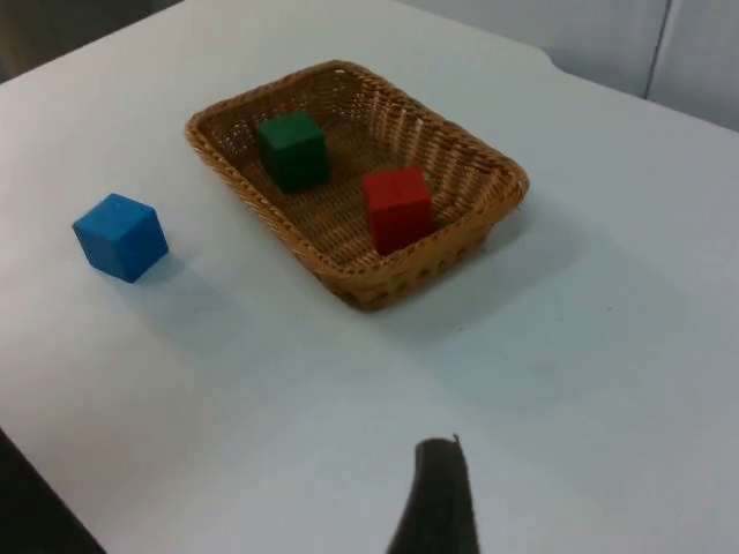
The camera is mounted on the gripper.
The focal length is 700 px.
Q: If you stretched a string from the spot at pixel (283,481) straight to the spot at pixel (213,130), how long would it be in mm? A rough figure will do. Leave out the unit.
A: 364
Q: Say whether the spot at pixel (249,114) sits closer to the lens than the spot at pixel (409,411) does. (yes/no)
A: No.
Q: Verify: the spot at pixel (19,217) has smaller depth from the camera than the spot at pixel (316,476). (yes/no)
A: No.
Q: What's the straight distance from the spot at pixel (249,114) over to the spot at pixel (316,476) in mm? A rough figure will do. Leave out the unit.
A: 381
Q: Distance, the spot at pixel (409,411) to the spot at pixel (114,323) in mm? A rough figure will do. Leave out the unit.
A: 255
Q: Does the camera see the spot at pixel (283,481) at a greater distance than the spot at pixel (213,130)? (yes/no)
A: No.
